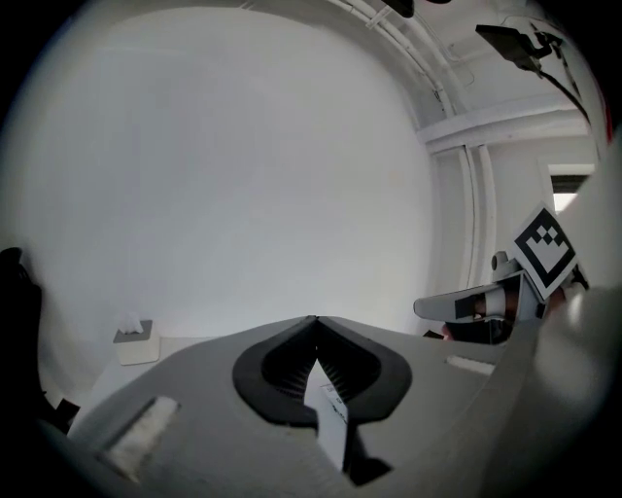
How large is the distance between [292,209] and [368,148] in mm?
534

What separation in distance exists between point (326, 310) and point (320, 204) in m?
0.41

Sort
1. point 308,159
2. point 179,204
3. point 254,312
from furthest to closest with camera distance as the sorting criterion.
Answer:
point 308,159, point 254,312, point 179,204

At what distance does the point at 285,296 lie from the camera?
1.569 feet

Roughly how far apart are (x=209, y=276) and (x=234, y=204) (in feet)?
0.72

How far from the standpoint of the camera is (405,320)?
3.064ft

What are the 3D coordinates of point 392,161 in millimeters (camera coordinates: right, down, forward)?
(470, -495, 722)

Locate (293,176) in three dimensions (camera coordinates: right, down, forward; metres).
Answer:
(-0.062, -0.236, 0.462)

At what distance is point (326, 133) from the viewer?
20.07 inches

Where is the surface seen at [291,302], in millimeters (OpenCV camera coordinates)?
(-71, 196, 489)

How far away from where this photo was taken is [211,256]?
1.201 feet

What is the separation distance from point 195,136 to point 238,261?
0.41 m

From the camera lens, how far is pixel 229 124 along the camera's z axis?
1.144 ft

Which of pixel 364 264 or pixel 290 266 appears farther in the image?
pixel 364 264

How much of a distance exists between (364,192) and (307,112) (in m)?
0.42

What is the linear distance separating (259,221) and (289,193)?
0.438 ft

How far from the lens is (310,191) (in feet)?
1.63

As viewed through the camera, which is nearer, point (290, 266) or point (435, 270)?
point (290, 266)

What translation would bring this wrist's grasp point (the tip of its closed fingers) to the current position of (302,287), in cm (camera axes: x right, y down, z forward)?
(-3.9, 9.0, 39.7)

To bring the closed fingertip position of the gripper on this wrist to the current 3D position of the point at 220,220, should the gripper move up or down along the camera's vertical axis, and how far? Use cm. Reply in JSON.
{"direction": "up", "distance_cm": 12.8}

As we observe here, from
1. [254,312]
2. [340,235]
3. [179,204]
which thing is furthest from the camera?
[340,235]

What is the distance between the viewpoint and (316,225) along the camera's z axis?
51.5 cm

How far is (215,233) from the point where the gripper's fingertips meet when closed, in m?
0.39

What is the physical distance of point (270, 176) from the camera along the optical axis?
1.406 feet

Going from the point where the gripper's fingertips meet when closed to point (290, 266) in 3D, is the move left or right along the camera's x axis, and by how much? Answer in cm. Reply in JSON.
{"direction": "left", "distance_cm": 7.9}

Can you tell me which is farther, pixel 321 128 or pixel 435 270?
pixel 435 270

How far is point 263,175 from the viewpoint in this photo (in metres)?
0.42
